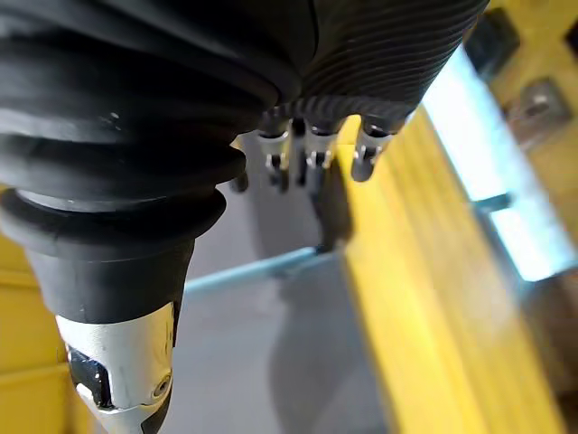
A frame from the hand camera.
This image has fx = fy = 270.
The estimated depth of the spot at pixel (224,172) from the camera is 6.3 cm.
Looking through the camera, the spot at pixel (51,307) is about 6.3 cm away.
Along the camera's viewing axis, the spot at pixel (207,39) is 4.3 cm out.
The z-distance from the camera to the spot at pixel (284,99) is 7.0 cm.
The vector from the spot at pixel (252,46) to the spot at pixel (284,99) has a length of 2.3 cm.
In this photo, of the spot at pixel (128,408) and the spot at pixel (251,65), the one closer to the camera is the spot at pixel (251,65).
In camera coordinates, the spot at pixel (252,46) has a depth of 4.8 cm.
